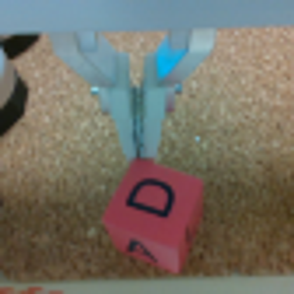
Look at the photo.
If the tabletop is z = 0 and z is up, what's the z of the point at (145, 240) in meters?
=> 0.033
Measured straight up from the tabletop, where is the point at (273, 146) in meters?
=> 0.000
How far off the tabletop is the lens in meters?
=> 0.181
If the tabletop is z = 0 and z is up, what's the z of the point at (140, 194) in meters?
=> 0.035
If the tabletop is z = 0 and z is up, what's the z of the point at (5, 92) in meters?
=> 0.023
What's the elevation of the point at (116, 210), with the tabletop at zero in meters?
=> 0.034
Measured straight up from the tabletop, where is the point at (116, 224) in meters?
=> 0.034
